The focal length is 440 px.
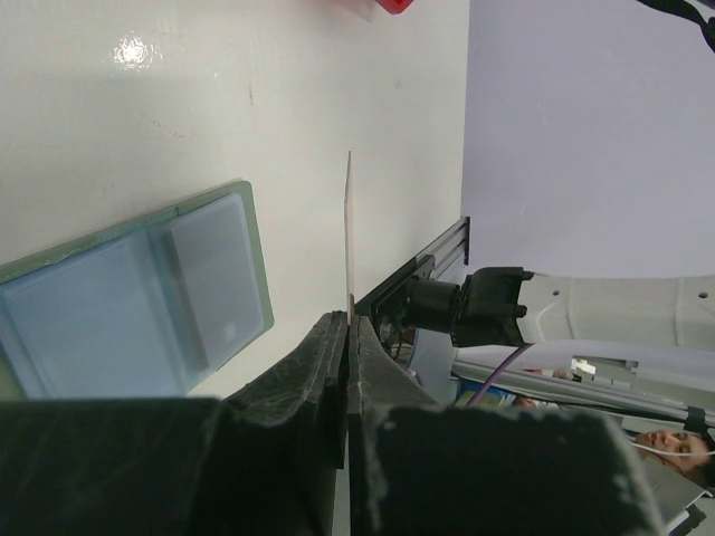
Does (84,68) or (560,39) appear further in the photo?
(560,39)

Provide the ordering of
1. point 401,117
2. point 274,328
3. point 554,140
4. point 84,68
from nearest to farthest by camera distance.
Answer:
point 84,68 → point 274,328 → point 401,117 → point 554,140

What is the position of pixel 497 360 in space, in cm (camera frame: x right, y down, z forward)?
(26.6, 17.3, 85.8)

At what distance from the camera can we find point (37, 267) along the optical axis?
0.551 feet

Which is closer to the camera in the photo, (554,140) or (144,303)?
(144,303)

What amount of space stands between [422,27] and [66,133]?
1.405 ft

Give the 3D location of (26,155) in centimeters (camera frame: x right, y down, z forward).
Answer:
(-12.6, -4.4, 16.2)

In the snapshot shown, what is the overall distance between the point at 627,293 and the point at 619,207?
0.33 meters

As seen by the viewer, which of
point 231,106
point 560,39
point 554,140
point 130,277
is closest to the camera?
point 130,277

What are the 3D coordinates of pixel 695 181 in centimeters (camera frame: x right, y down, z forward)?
(48.3, -13.2, 62.7)

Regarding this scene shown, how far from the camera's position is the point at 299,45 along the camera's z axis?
0.977 feet

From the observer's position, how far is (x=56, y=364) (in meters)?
0.18

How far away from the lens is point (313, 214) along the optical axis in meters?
0.34

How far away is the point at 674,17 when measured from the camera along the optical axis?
57.6cm

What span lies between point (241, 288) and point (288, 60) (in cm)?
15.5

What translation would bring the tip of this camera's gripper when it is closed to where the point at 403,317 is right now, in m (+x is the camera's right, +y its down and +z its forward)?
(0.055, 0.039, 0.386)

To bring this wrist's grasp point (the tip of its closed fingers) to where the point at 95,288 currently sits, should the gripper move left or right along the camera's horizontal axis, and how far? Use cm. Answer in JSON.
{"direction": "left", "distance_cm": 11.1}

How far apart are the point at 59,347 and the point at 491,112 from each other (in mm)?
696

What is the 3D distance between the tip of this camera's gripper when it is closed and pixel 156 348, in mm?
123

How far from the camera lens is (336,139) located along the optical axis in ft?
1.18

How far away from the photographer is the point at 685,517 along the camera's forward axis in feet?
1.99

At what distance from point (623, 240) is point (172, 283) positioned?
2.307ft

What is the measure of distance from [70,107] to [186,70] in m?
0.06

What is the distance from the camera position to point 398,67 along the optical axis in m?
0.45

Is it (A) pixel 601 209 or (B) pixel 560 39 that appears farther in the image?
(A) pixel 601 209

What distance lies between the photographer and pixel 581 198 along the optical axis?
701 millimetres

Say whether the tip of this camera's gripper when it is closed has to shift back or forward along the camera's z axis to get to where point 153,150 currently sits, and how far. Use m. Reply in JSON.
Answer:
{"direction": "forward", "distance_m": 0.060}
